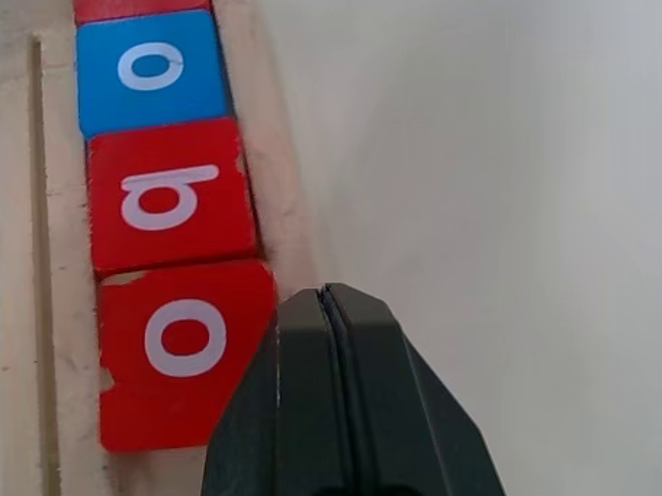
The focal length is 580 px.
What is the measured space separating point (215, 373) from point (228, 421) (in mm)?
28

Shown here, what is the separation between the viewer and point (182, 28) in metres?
0.13

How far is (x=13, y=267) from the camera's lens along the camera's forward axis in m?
0.11

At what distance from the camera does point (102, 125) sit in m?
0.12

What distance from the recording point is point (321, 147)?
0.452ft

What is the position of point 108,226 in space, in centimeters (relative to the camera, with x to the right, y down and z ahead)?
(-4.2, -0.4, 10.5)

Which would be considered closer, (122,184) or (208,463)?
(208,463)

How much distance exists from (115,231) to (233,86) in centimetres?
4.4

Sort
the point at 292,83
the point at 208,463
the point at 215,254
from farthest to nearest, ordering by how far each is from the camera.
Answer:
the point at 292,83 → the point at 215,254 → the point at 208,463

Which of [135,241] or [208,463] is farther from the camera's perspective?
[135,241]

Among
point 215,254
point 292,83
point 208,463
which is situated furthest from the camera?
point 292,83

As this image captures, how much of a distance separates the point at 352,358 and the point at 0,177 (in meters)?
0.10

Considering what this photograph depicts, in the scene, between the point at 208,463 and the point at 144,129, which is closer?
the point at 208,463

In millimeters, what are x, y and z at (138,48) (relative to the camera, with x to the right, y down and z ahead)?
(-42, -44, 123)

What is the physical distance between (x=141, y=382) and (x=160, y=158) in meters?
0.04

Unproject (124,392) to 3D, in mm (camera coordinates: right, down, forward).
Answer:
(-35, 24, 93)

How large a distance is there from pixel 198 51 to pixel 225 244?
0.153 ft

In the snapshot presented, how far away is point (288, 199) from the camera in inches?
4.71

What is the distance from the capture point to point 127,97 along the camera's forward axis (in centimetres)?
11.8

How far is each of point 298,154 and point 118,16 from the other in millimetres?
51

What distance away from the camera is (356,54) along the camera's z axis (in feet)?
0.49

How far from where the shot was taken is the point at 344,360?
7.0cm

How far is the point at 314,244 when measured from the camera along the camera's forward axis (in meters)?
0.13
